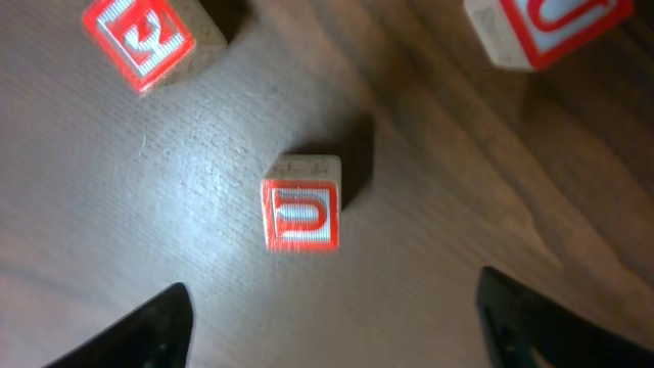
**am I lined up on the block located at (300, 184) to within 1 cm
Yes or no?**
No.

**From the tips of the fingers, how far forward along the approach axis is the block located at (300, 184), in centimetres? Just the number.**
4.1

